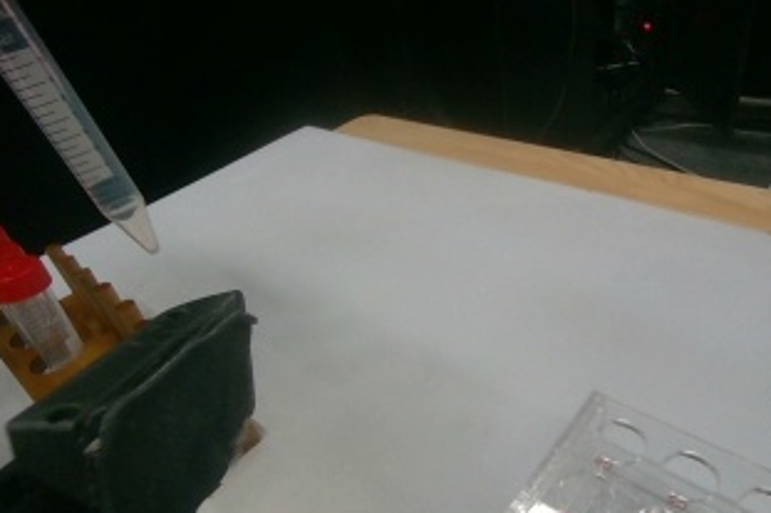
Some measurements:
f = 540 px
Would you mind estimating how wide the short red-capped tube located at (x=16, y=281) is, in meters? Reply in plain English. The width across the short red-capped tube located at (x=16, y=281) works out to 0.021 meters.
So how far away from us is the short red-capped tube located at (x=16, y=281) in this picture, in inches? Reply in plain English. The camera is separated from the short red-capped tube located at (x=16, y=281) by 8.6 inches.
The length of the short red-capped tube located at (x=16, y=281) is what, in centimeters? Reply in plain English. In real life, the short red-capped tube located at (x=16, y=281) is about 4.9 centimeters long.
